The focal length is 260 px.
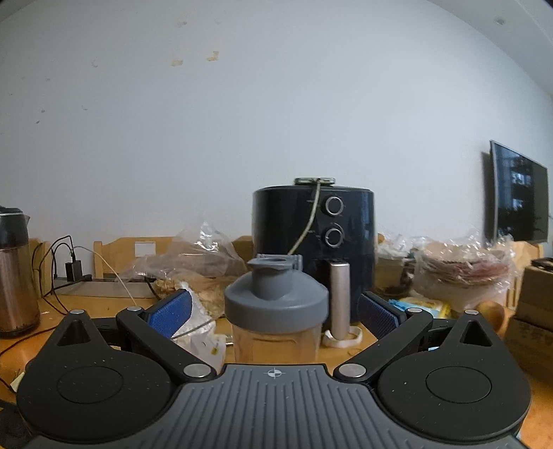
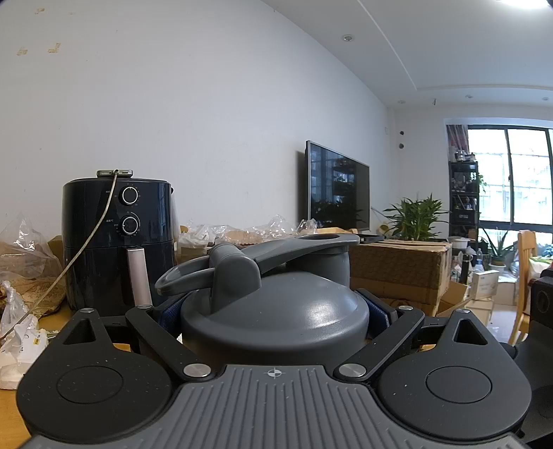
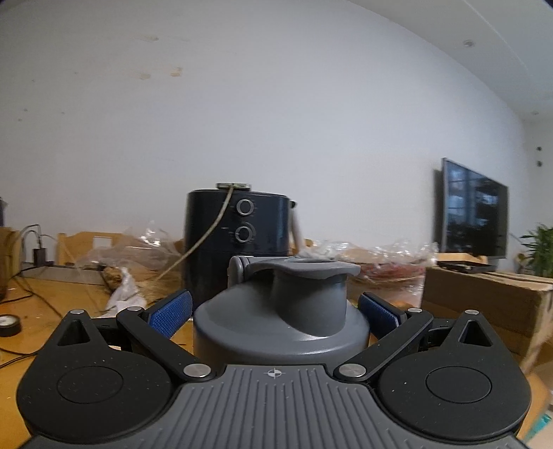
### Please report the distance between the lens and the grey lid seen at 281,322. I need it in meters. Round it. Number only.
0.10

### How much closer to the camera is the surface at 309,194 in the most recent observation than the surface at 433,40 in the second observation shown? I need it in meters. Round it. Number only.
0.37

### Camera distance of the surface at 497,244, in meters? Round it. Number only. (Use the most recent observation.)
1.47

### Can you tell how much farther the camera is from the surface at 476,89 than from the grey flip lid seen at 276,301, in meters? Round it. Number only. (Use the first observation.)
0.88

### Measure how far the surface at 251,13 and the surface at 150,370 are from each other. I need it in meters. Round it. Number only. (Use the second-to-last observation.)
1.81

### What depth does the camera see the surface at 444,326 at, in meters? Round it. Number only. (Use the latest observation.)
0.09

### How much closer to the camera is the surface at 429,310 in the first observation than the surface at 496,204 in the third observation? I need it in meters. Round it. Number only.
0.99

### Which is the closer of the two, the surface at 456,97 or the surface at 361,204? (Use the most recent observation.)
surface at 361,204

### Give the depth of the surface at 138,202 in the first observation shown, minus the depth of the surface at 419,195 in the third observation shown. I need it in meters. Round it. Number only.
-0.47

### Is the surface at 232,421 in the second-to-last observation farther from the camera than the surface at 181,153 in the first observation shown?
no

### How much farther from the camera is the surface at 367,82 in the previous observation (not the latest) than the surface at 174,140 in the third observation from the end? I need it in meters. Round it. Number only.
1.52

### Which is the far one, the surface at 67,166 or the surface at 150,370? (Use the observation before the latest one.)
surface at 67,166

